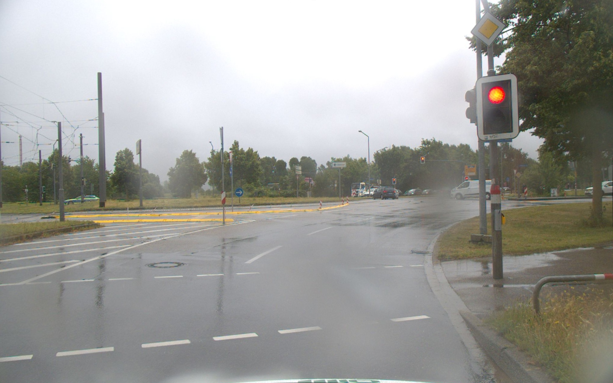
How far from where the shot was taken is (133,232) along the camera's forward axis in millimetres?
17008

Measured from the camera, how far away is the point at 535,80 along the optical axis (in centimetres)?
1563

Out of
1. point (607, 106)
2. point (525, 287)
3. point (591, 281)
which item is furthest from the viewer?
point (607, 106)

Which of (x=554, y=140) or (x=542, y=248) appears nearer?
(x=542, y=248)

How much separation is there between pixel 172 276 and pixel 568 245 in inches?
360

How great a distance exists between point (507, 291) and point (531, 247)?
4.63m

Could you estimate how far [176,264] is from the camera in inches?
396

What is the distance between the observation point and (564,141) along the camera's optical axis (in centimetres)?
2497

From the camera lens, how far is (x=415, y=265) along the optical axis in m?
10.2

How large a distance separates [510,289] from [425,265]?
281 cm

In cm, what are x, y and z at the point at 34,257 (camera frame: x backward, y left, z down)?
(-1101, 592, 140)

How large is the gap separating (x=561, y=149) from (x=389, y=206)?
443 inches

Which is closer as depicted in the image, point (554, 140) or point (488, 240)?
point (488, 240)

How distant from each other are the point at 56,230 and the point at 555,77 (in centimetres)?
1682

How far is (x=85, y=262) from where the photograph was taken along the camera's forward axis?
10.2m

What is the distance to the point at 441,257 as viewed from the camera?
433 inches

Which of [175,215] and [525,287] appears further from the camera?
[175,215]

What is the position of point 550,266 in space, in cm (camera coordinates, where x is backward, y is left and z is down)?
(-929, -430, 134)

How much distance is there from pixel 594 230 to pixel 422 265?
8.57m

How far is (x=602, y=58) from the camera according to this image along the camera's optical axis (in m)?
14.5

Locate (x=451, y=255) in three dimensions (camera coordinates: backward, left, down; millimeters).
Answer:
(-10950, -2984, 1363)

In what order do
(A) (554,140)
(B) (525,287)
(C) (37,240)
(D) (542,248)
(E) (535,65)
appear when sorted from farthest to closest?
(A) (554,140) > (E) (535,65) > (C) (37,240) > (D) (542,248) > (B) (525,287)

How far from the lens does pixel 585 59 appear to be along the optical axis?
14.8 meters
